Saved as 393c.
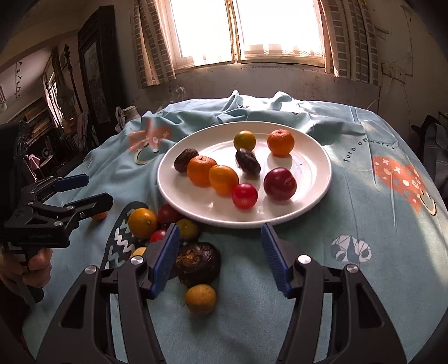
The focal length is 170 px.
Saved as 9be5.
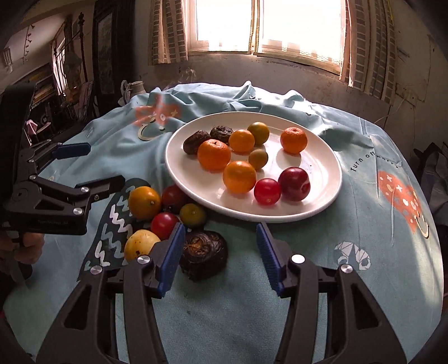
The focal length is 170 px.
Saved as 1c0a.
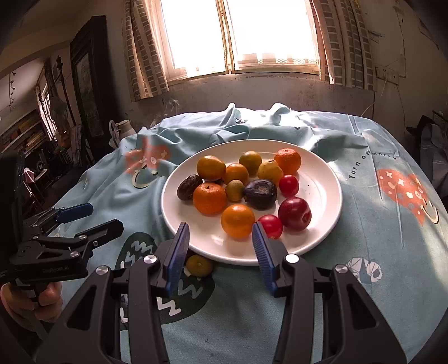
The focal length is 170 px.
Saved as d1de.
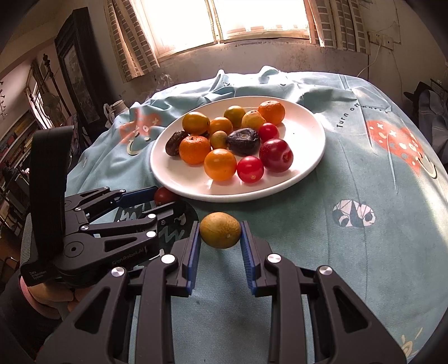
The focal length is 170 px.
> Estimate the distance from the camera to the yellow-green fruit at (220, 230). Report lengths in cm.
10.6
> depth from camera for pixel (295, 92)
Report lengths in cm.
30.1
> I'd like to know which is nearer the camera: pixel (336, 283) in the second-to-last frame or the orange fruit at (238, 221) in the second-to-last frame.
pixel (336, 283) in the second-to-last frame
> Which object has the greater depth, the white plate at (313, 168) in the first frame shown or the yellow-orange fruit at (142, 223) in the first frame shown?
white plate
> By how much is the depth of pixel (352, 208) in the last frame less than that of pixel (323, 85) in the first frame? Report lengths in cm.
62.1
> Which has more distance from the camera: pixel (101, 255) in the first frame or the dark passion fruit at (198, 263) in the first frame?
pixel (101, 255) in the first frame
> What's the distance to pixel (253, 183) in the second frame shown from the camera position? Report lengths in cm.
18.4
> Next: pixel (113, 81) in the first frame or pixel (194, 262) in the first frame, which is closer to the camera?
pixel (194, 262) in the first frame
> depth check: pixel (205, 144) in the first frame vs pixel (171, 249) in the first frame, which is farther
pixel (205, 144) in the first frame
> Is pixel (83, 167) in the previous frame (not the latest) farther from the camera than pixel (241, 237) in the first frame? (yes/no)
Yes
